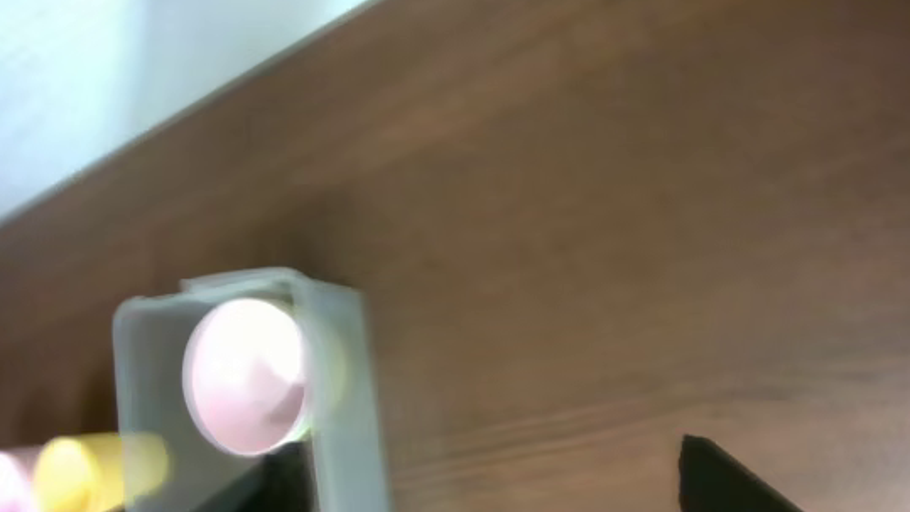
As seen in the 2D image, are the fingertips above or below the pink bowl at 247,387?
below
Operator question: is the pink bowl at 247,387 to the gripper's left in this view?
yes
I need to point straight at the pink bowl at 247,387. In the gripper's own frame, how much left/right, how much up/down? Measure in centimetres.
left by 18.8cm, then down by 19.4cm
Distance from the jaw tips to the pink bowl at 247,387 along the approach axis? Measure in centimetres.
28.2cm
